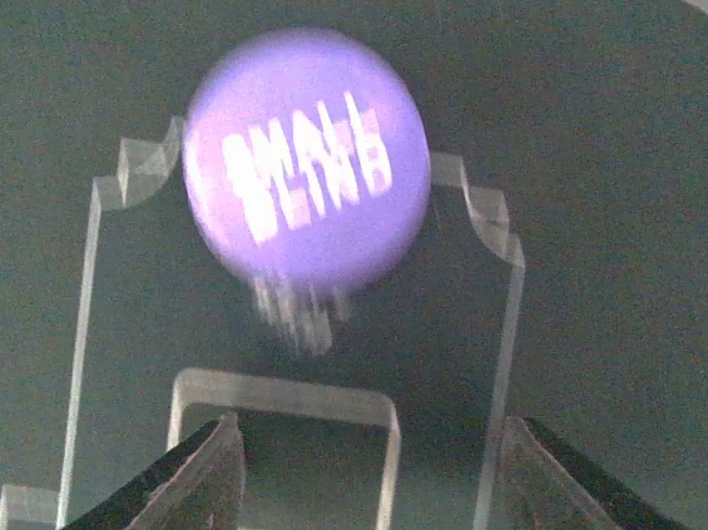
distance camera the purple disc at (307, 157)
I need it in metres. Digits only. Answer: 0.094
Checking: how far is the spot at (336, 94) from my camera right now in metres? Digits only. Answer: 0.094
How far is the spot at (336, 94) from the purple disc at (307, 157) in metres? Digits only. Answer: 0.013
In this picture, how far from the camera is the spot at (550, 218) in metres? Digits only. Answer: 0.099
